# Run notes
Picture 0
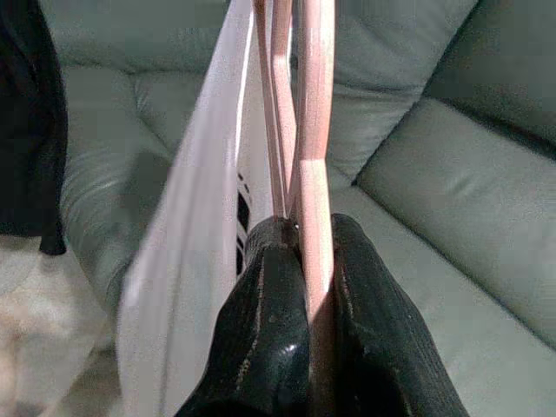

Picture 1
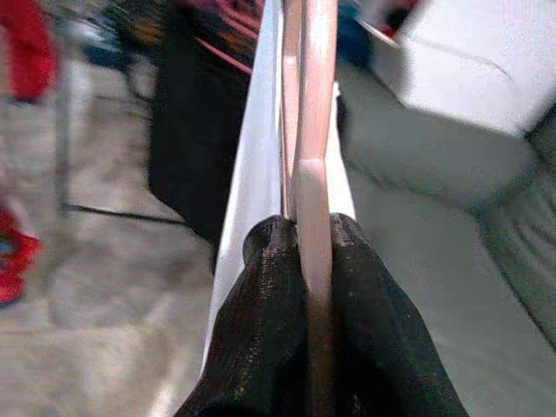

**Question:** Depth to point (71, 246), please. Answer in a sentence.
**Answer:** Point (71, 246) is at a depth of 99.5 centimeters.

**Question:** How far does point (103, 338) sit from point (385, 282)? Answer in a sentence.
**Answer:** Going straight from point (385, 282) to point (103, 338) covers 92.5 centimeters.

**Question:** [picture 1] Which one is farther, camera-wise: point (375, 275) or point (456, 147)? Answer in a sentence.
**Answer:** From the camera's viewpoint, the farther of point (375, 275) and point (456, 147) is point (456, 147).

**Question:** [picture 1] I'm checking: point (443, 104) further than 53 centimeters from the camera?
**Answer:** yep

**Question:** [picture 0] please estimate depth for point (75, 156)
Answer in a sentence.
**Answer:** The estimated depth of point (75, 156) from the camera is 60.2 centimeters.

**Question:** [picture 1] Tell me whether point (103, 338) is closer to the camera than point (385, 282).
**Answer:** nope

